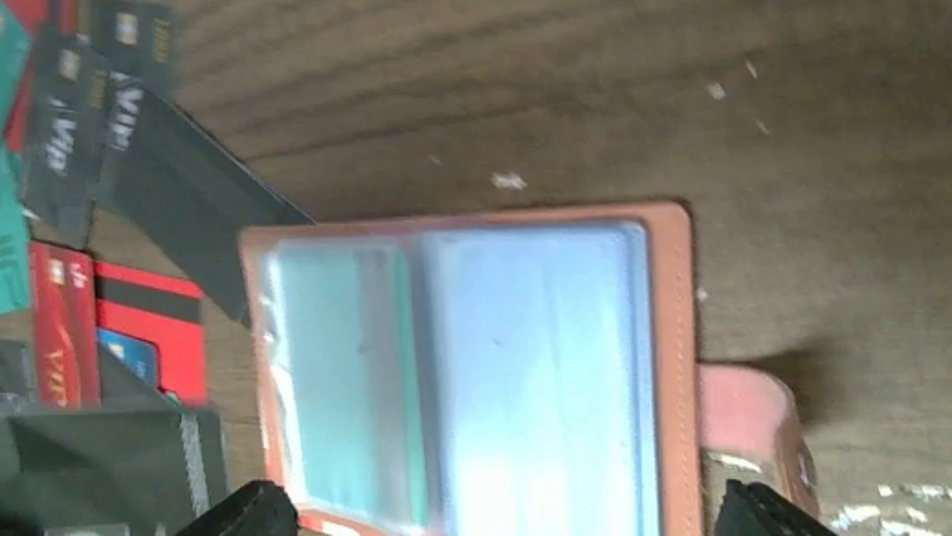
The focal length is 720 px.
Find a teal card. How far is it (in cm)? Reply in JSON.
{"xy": [343, 380], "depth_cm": 22.9}
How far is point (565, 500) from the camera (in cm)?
19.5
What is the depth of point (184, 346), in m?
0.286
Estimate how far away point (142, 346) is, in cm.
29.9
